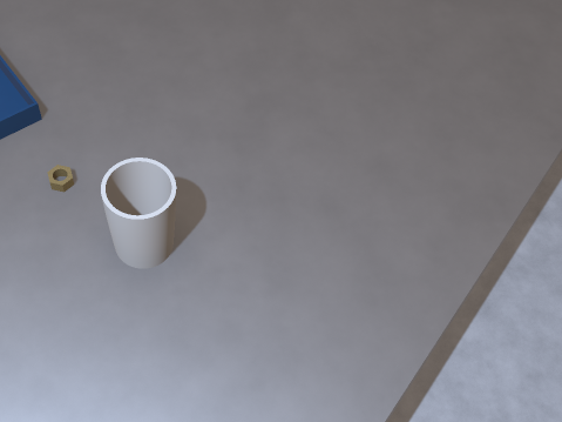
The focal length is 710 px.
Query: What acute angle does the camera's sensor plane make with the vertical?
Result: Approx. 56°.
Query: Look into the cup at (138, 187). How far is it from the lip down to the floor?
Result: Approx. 10 centimetres.
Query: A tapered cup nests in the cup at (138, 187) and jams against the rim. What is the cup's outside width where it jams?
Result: Approx. 6 centimetres.
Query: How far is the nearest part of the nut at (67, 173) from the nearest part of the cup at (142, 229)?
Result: Approx. 8 centimetres.
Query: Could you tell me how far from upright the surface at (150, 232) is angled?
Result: Approx. 2°.
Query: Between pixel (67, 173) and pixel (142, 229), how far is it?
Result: Approx. 17 centimetres.
